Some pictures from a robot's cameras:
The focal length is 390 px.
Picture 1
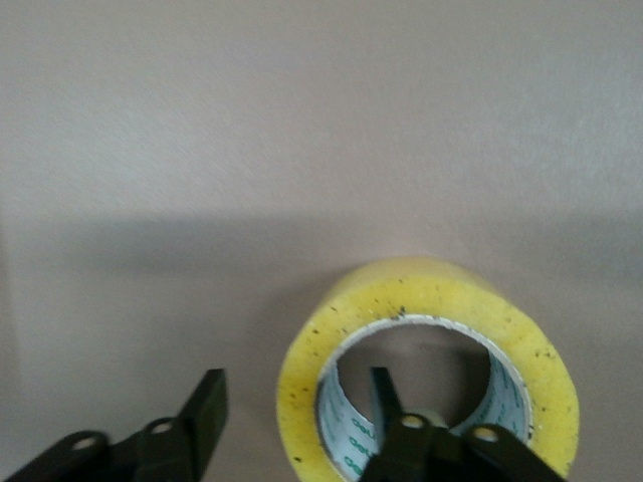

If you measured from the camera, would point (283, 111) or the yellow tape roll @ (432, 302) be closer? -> The yellow tape roll @ (432, 302).
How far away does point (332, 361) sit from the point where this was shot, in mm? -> 149 millimetres.
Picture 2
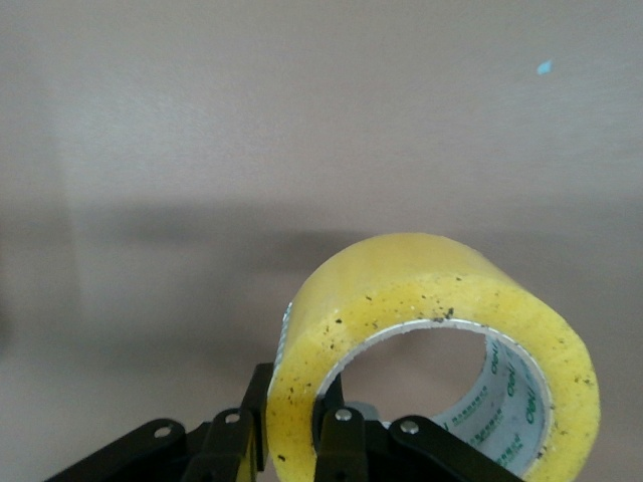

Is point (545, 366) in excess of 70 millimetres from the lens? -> Yep.
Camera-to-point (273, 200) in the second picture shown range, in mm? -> 275 millimetres.
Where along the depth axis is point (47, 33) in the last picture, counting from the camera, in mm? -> 270 millimetres.
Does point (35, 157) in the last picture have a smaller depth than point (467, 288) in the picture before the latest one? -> Nope.
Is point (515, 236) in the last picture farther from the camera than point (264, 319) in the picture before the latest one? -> Yep.
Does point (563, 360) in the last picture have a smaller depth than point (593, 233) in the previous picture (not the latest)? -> Yep.
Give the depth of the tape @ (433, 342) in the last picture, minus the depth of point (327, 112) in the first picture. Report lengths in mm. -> 87 millimetres.
